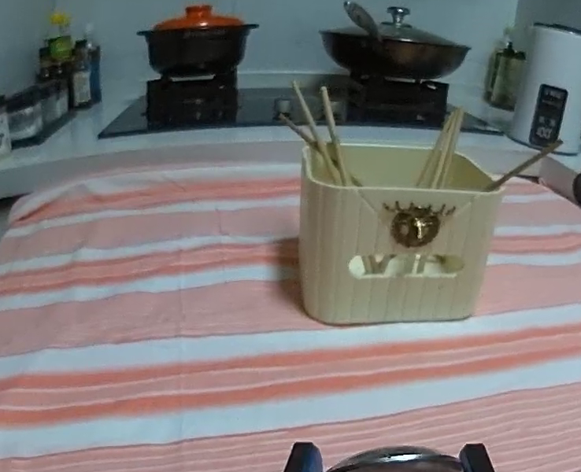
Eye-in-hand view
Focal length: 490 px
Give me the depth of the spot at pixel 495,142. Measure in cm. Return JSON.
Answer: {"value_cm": 82.1}
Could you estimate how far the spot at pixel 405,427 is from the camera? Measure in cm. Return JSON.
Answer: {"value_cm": 30.0}
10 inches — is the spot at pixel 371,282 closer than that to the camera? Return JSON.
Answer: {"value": false}
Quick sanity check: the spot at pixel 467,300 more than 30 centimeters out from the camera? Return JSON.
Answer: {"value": true}
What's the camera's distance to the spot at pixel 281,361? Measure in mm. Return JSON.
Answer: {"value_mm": 364}
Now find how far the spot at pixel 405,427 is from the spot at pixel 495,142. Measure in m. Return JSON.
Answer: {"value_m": 0.670}
